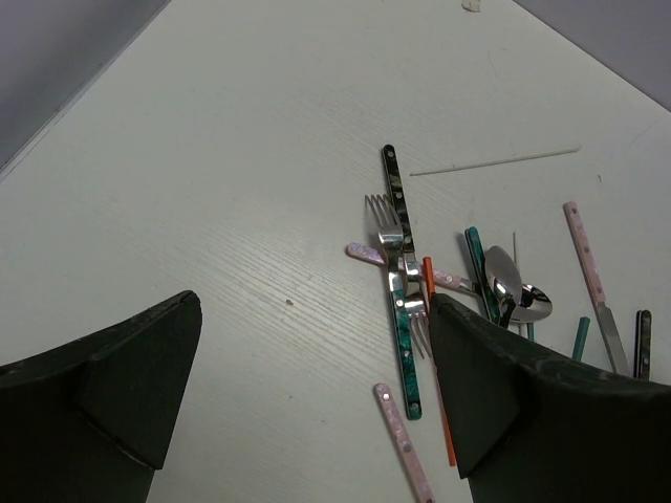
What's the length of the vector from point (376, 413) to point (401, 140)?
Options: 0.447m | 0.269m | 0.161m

0.269m

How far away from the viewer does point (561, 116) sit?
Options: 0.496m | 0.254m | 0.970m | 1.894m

0.496m

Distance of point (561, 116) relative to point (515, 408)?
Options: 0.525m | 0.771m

0.525m

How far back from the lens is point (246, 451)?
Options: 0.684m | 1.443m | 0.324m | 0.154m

0.324m

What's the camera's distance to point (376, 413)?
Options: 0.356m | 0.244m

0.356m

